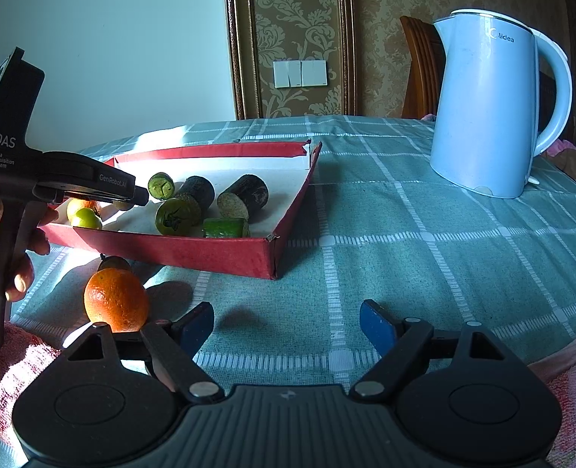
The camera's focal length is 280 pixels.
(1) I want the depth gap: how far behind pixel (445,417) is the counter near (403,252)? Tell me briefly.
Solution: Around 6 inches, I think.
(2) What's the depth of the yellow-green fruit near (86,218) in this frame? Tell me briefly.
Solution: 9 inches, roughly.
(3) is the dark green round fruit near (175,216) further away than 10 inches from cam
Yes or no?
Solution: no
(4) From the camera's point of view, is pixel (152,94) or pixel (253,275) farther away? Tell me briefly.
Solution: The more distant is pixel (152,94).
